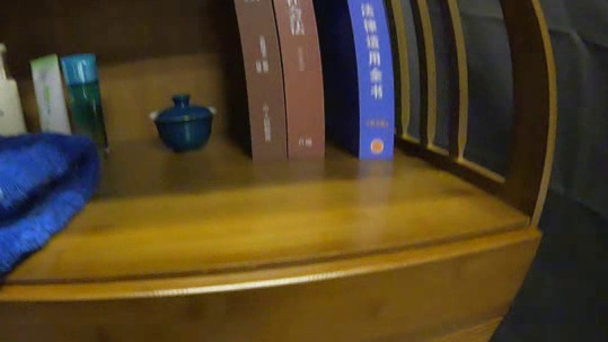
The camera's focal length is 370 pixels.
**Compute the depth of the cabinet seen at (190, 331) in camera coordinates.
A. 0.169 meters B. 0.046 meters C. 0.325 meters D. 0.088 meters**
A.

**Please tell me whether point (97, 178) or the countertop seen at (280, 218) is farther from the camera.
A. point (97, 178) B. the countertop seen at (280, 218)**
A.

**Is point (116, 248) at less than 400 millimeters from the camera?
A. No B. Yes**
B.

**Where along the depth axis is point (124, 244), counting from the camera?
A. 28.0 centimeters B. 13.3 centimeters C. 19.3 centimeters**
C.

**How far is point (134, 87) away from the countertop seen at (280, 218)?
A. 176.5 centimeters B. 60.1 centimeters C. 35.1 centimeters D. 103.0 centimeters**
C.

